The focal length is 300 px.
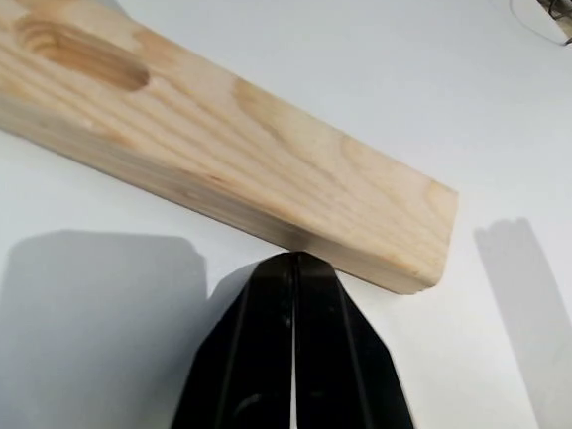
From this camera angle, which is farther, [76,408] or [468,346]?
[468,346]

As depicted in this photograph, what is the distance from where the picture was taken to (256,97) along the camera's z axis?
0.096m

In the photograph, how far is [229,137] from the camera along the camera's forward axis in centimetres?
8.8

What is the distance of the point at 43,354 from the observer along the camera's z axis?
7.3 centimetres

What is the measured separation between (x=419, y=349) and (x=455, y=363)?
17mm

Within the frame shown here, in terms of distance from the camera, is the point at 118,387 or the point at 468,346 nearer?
the point at 118,387

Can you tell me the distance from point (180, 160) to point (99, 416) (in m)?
0.067

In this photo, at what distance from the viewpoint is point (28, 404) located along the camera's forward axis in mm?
68

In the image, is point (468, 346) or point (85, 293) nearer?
point (85, 293)

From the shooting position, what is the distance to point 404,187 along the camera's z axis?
10.3 cm

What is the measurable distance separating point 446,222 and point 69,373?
12.0 cm

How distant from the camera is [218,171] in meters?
0.085

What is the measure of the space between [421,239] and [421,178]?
0.076 feet

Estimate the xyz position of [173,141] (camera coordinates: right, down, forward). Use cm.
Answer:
(-3.0, -1.9, 8.3)

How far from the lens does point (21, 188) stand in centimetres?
8.5

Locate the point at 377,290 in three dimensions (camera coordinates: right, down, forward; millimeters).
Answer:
(34, 28, 108)

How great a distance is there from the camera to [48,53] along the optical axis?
82 millimetres

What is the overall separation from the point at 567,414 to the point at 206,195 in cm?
16.8

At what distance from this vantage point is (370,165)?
102 mm

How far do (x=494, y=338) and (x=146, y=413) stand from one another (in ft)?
0.423

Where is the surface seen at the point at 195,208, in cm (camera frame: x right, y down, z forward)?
(-2.8, -0.2, 9.6)
